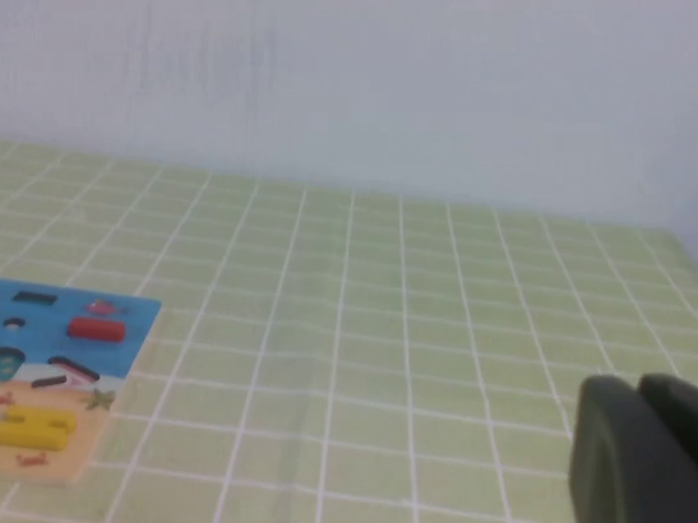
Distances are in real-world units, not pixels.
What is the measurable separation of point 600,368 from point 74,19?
539 mm

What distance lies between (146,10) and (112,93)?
3.31 inches

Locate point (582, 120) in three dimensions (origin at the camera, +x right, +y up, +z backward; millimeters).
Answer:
(220, 133, -739)

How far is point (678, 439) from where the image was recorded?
9.2 centimetres

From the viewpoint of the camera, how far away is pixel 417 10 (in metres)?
0.70

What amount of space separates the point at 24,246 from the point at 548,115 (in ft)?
1.56

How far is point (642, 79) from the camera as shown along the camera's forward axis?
721 mm

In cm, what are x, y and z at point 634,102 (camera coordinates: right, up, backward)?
(26.5, 14.8, -73.1)

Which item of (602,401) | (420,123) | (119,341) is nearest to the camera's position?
(602,401)

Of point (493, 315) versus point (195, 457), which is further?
point (493, 315)

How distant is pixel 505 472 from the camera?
41.3cm

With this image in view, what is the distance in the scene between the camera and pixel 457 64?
0.72 meters

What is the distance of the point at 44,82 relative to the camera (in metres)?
0.73

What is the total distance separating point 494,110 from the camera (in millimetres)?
737

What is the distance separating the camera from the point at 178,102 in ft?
2.42

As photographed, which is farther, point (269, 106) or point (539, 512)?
point (269, 106)

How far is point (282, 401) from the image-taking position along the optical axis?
0.44 meters

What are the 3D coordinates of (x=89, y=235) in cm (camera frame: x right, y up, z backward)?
(-20.0, 2.0, -59.5)

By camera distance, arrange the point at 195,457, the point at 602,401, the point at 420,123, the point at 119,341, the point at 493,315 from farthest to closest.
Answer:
the point at 420,123, the point at 493,315, the point at 119,341, the point at 195,457, the point at 602,401

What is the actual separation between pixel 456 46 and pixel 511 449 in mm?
412

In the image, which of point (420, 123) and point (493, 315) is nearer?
point (493, 315)

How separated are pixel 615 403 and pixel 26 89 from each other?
0.74 meters

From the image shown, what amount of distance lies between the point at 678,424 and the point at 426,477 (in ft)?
1.04
